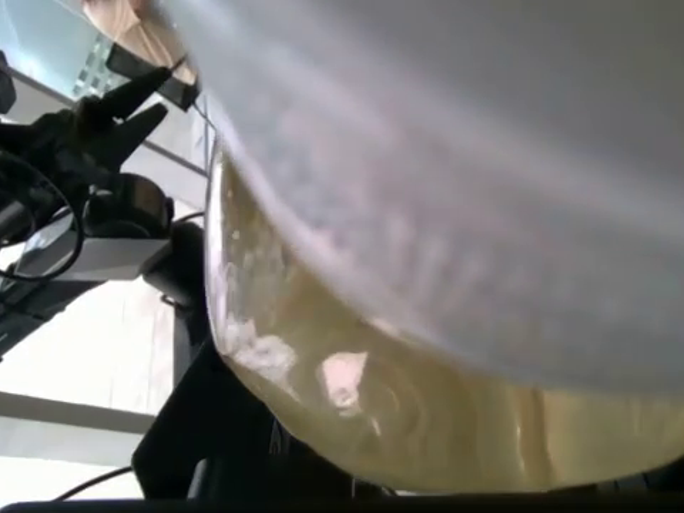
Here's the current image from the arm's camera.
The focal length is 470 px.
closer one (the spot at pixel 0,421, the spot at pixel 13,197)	The spot at pixel 13,197.
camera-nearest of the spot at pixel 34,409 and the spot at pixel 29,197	The spot at pixel 29,197.
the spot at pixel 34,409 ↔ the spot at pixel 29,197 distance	1.59 metres.
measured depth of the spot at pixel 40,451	1.74 metres.
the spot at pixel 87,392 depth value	1.76 metres.
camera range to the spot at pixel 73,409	1.77 metres.
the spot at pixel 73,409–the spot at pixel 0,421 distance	0.21 metres.
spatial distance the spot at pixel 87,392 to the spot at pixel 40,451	0.25 metres.
